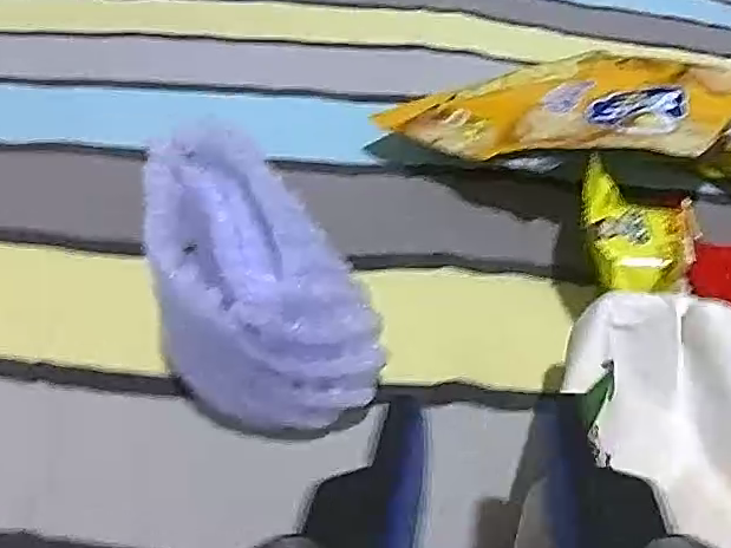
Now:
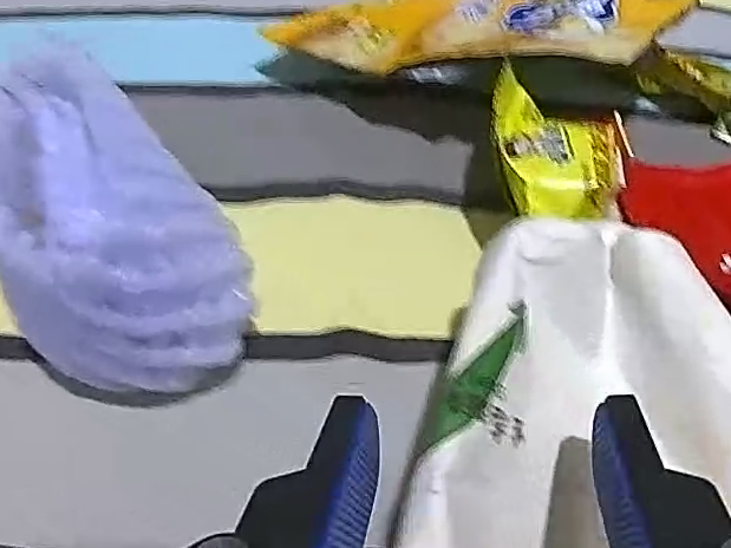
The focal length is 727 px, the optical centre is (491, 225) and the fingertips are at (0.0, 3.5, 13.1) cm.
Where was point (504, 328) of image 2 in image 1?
[597, 382]
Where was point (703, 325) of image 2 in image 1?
out of view
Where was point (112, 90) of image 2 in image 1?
[265, 167]
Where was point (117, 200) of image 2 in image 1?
[283, 264]
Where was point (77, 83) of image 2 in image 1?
[239, 160]
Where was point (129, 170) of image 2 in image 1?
[288, 238]
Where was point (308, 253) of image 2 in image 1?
[424, 316]
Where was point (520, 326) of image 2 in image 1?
[610, 381]
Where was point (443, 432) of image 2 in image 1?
[541, 470]
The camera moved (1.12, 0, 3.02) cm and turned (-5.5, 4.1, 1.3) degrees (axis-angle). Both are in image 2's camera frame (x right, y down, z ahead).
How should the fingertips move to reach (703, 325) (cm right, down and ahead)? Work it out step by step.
In image 1: out of view, so can't triangulate
Estimated depth ≈ 13.7 cm
Right of the camera ≈ 4.1 cm
Down from the camera ≈ 2.0 cm
Offset = (right, down, depth) - fingertips = (4.1, 2.0, 13.7) - (0.0, 3.5, 13.1) = (4.1, -1.5, 0.6) cm
Between the fingers? maybe
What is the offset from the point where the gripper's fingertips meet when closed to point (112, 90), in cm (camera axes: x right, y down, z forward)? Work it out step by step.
In image 1: (265, 167)
Lens distortion: too large to triangulate
Estimated depth ≈ 13.1 cm
Right of the camera ≈ -7.7 cm
Down from the camera ≈ -2.7 cm
Offset = (right, down, depth) - fingertips = (-7.7, -2.7, 13.1) - (0.0, 3.5, 13.1) = (-7.7, -6.2, 0.0) cm
Between the fingers? no
